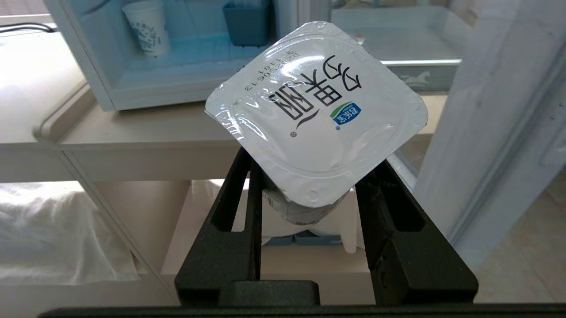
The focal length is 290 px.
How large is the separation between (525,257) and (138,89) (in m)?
1.574

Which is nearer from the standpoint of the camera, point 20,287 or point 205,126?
point 205,126

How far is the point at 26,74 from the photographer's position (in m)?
0.674

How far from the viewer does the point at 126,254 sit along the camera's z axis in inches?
32.47

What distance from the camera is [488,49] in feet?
0.487

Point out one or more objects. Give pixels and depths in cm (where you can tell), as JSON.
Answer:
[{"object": "tabletop", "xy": [146, 127], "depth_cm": 49.5}, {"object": "cup", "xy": [316, 112]}]

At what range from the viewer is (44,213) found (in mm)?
788

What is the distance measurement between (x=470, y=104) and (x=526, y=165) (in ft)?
0.144

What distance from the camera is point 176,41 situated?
0.624 meters

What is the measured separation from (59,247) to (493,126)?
1.033m

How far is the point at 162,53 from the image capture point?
58.1 cm

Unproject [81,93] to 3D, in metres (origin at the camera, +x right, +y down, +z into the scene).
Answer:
(-0.383, -0.130, 0.544)

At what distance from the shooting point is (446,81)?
534 mm

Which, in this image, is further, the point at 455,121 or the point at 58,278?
the point at 58,278

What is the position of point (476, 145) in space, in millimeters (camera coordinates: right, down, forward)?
(112, -10, 169)

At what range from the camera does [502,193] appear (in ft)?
0.574

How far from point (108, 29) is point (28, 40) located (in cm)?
60.5

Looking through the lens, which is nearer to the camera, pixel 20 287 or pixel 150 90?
pixel 150 90
